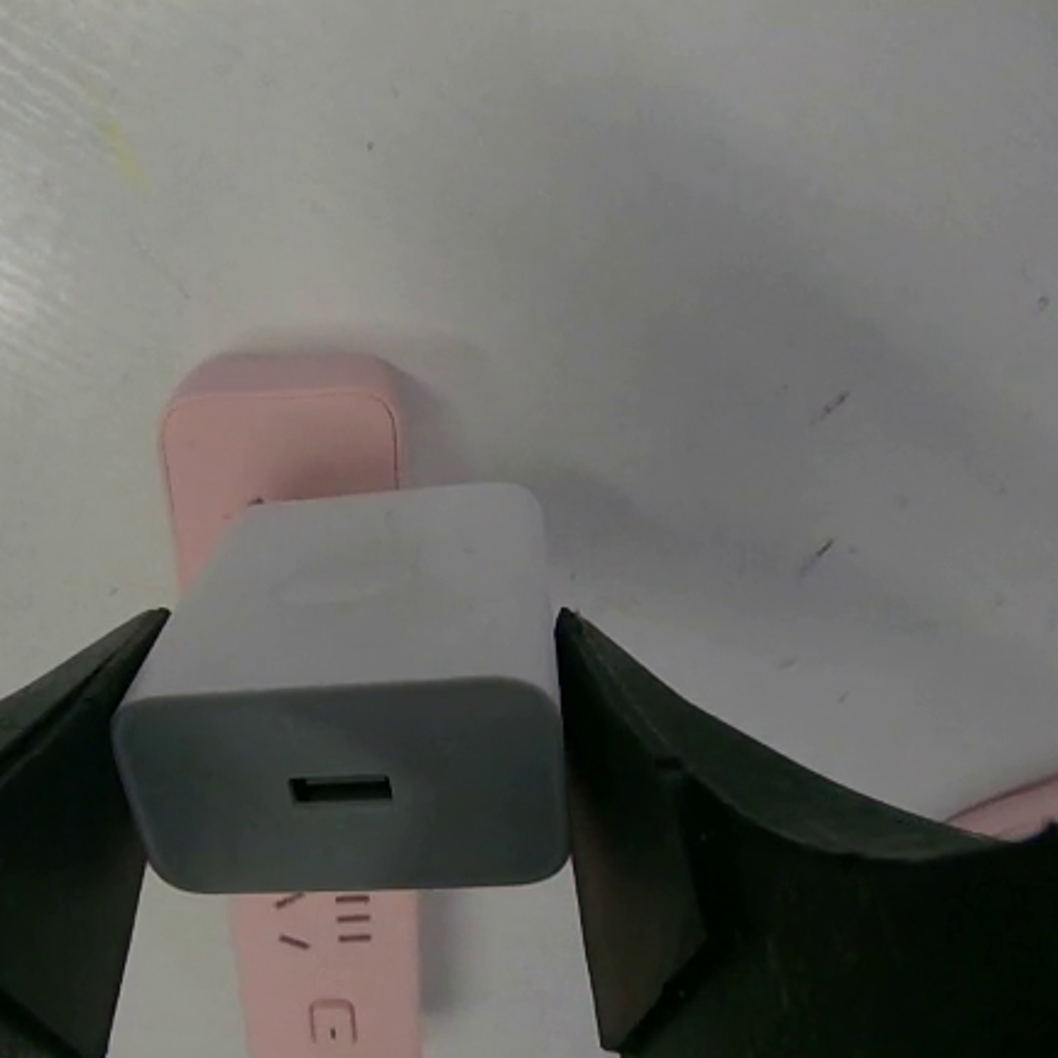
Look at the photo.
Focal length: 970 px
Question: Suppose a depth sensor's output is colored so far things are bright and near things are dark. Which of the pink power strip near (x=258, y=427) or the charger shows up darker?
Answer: the charger

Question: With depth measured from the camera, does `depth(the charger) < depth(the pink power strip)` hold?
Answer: yes

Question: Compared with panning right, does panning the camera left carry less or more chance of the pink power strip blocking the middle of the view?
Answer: more

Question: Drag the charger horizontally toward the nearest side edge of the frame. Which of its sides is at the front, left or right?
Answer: left

